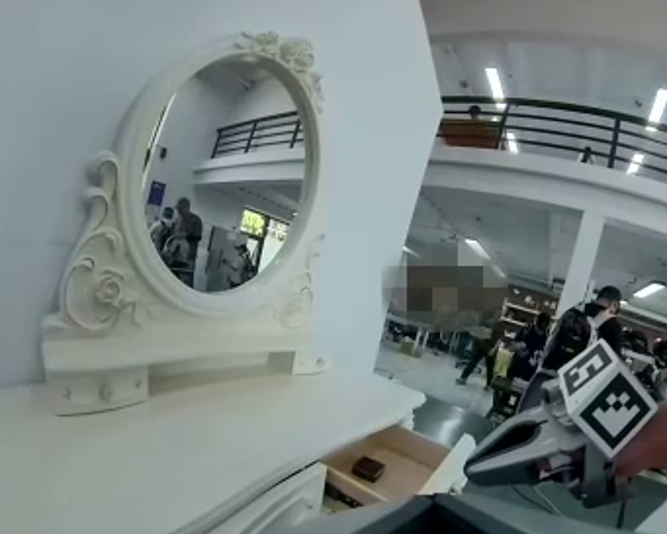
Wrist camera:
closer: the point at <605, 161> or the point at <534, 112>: point at <605, 161>
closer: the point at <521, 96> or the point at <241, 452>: point at <241, 452>
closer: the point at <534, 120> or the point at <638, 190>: point at <638, 190>
